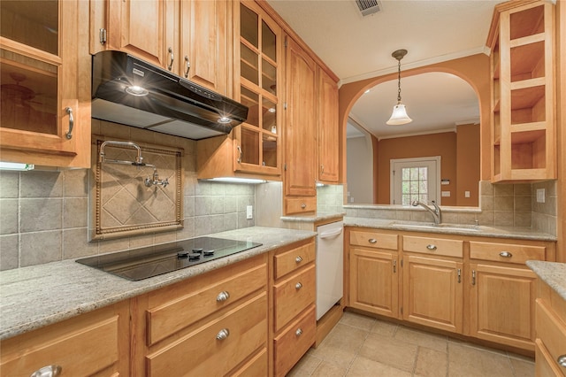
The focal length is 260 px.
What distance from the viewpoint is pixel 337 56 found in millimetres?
2609

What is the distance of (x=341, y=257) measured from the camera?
8.21ft

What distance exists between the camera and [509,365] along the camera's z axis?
186 cm

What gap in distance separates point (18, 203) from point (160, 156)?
661mm

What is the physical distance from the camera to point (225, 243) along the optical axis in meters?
1.55

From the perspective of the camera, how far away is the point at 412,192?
6.02 m

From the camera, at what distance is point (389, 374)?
1760mm

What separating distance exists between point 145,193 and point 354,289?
6.77ft

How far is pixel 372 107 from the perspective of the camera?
170 inches

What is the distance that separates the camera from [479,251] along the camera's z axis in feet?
6.68

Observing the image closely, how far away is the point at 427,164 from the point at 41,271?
254 inches

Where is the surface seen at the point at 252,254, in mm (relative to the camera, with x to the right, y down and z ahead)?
(-156, 337, 1339)

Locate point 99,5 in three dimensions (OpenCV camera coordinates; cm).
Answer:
(-72, -72, 103)

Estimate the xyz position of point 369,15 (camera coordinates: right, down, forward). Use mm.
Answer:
(663, -1329, 2012)

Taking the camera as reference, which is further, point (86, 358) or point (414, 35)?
point (414, 35)

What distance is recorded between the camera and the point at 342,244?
8.27 feet

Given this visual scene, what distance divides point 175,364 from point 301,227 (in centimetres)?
124

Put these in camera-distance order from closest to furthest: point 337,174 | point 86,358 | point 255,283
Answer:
1. point 86,358
2. point 255,283
3. point 337,174

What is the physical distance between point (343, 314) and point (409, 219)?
3.93ft

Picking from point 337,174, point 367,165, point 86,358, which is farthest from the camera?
point 367,165

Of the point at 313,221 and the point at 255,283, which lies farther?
the point at 313,221

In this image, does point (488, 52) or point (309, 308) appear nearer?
point (309, 308)

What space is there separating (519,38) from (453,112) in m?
2.85
